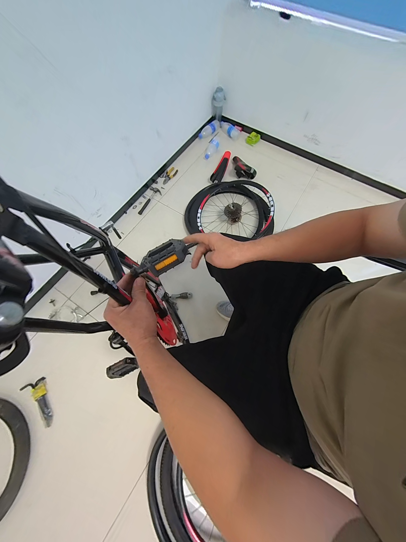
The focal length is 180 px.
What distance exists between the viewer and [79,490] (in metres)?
0.878

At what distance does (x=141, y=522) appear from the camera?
37.65 inches

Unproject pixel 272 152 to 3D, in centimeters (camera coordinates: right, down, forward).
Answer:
(53.4, -90.9, 142.3)

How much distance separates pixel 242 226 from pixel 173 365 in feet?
3.113

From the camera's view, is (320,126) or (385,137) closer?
(385,137)

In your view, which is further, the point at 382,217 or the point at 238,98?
the point at 238,98

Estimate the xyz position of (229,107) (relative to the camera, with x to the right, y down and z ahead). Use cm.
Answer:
(20.1, -124.6, 141.3)

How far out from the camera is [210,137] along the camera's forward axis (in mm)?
1449

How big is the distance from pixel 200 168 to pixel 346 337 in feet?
4.677

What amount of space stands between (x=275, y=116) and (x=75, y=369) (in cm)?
207.3

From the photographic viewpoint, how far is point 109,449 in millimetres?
1011

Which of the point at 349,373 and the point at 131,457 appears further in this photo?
the point at 131,457

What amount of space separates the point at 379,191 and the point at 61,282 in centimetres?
202.6

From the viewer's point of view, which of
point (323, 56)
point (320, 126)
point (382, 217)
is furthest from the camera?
point (320, 126)

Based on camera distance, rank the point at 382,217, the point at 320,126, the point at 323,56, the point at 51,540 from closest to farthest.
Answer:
the point at 382,217
the point at 51,540
the point at 323,56
the point at 320,126

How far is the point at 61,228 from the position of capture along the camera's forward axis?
921 mm

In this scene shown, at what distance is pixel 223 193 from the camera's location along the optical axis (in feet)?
4.081

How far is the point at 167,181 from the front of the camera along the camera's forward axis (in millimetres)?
1311

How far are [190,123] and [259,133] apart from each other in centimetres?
54.4

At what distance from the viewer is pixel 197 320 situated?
1.021 meters

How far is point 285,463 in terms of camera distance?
0.710ft

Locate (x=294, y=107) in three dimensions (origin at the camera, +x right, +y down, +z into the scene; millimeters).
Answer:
(625, -1110, 1256)

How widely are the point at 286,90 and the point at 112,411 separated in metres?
2.261
